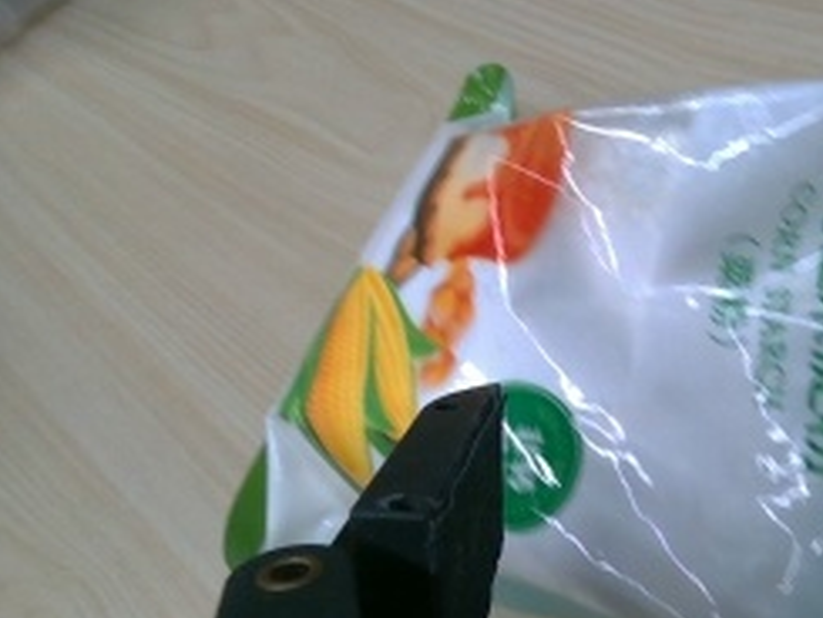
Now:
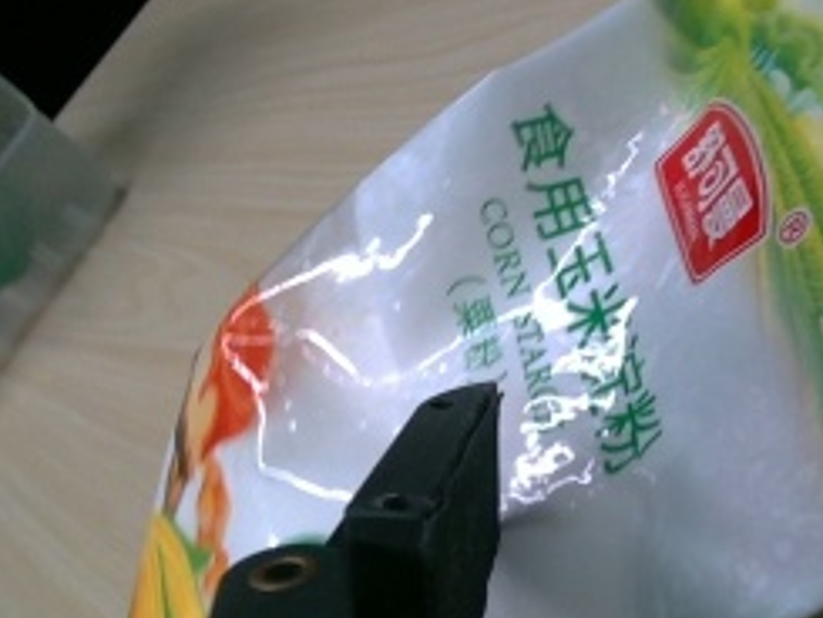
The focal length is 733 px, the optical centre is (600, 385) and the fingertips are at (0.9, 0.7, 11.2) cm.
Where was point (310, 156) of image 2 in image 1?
out of view
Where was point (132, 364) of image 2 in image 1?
[201, 105]
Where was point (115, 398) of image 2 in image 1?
[178, 134]
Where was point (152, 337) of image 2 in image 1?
[230, 85]
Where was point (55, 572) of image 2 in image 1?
[95, 292]
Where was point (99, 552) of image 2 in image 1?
[159, 294]
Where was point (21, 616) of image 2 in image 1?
[48, 324]
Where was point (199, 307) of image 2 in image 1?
[296, 73]
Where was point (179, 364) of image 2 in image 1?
[268, 127]
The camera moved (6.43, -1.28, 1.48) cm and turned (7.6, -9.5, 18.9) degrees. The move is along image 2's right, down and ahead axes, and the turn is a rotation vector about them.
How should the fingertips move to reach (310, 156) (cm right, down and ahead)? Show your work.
Same point in image 1: out of view, so can't triangulate
Estimated depth ≈ 29.9 cm
Right of the camera = (x - centre x) * depth / focal length = (310 - 600) * 29.9 / 733 = -11.8 cm
Down from the camera = (y - centre y) * depth / focal length = (156 - 385) * 29.9 / 733 = -9.3 cm
From the fingertips = (right, down, depth) - fingertips = (-11.8, -9.3, 29.9) - (0.9, 0.7, 11.2) = (-12.7, -10.0, 18.7) cm
Between the fingers? no
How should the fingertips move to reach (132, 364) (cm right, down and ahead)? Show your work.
Same point in image 1: (201, 105)
Lens distortion: small
Corrected for the turn = (201, 105) rotated by (-7.6, 9.5, -18.9) degrees = (308, 336)
Disparity in x = 308 - 132 = 176 px
Pixels from centre = 308 - 600 = -292 px
Depth = (focal length * move right - pixels from centre * move ahead) / disparity = (733 * 6.43 - (-292) * 1.48) / 176 = (4713.19 - (-432.16)) / 176 = 5145.35 / 176 = 29.2 cm
Right of the camera ≈ -18.8 cm
Down from the camera ≈ -0.9 cm
From the fingertips = (right, down, depth) - fingertips = (-18.8, -0.9, 29.2) - (0.9, 0.7, 11.2) = (-19.7, -1.6, 18.0) cm
Between the fingers? no
